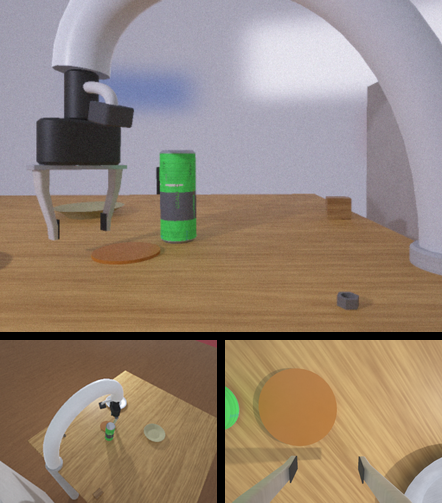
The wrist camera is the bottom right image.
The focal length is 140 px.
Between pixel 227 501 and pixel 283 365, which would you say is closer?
pixel 283 365

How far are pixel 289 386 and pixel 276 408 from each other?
29 millimetres

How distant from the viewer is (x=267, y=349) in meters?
0.146

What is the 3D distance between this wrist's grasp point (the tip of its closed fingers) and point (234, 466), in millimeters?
119

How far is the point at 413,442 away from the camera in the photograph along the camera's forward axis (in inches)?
6.75

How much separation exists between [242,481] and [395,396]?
0.210 meters

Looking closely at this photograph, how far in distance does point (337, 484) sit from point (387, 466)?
0.066m

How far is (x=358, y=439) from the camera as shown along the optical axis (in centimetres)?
16.9

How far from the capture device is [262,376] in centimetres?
15.1

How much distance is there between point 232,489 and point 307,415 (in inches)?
5.41

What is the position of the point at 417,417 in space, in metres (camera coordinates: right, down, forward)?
(0.098, -0.004, 0.165)

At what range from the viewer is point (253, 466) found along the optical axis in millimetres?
174

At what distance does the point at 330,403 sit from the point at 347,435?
0.043 metres

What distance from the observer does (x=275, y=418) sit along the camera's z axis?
0.517 feet

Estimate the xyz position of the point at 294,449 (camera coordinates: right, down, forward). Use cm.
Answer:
(-4.7, 3.3, 17.0)

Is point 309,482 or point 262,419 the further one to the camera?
point 309,482

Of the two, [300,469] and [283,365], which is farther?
[300,469]

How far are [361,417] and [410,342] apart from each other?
92 millimetres

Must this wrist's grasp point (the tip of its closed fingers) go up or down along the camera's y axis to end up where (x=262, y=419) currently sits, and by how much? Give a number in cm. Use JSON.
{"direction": "up", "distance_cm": 4.5}

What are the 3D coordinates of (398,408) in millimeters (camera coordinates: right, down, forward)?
(74, -14, 162)

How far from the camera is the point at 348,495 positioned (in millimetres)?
186

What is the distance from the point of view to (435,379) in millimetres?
156

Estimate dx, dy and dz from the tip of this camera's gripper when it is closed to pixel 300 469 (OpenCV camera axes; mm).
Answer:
(-35, 16, 27)

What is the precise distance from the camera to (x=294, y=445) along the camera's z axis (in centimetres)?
16.5
